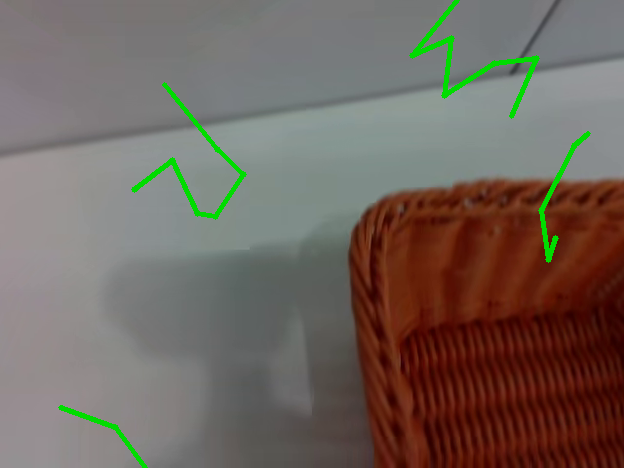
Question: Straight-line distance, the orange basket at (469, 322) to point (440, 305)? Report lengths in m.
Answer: 0.026

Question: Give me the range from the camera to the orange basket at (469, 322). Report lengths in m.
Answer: 0.355

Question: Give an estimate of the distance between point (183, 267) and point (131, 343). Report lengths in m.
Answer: 0.052

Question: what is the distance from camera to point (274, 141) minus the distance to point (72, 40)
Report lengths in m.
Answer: 0.093

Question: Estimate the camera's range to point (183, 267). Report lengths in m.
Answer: 0.352

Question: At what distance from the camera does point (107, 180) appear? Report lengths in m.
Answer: 0.374

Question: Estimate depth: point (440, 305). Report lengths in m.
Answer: 0.343

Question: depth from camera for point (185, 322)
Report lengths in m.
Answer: 0.337

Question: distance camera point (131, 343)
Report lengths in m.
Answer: 0.329

